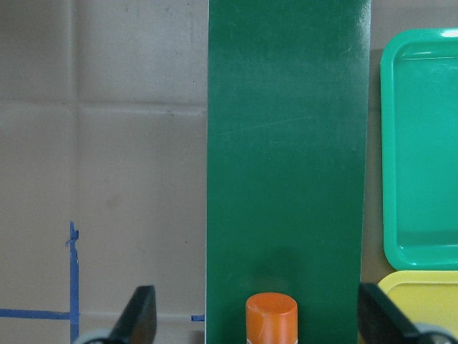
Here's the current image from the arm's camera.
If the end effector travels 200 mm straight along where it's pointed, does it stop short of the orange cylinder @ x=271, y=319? no
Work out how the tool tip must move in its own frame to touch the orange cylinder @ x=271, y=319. Move 0.021 m right, 0.074 m down and 0.108 m forward.
